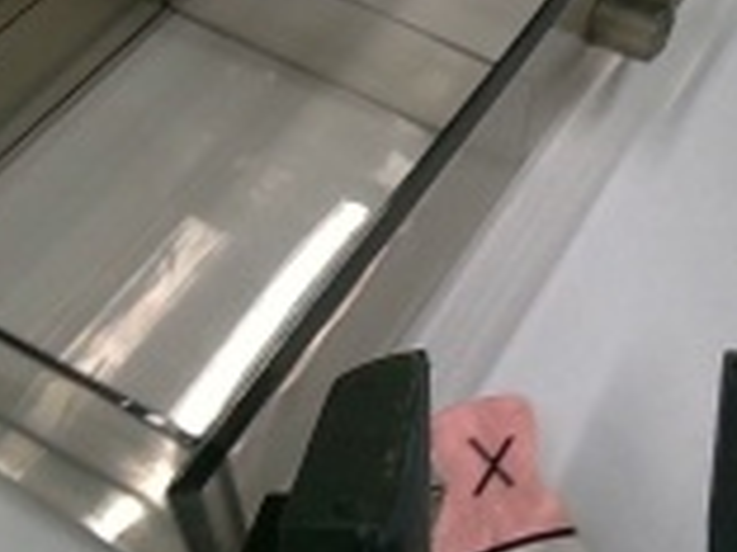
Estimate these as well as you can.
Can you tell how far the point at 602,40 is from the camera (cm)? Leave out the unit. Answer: 15.6
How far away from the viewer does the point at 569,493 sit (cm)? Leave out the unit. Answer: 12.7
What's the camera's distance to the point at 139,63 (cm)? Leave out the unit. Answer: 17.3
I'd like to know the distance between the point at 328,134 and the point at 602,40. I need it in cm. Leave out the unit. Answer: 4.4
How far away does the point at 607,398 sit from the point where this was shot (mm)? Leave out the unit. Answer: 135
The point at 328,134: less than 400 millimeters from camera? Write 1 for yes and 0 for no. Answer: 1
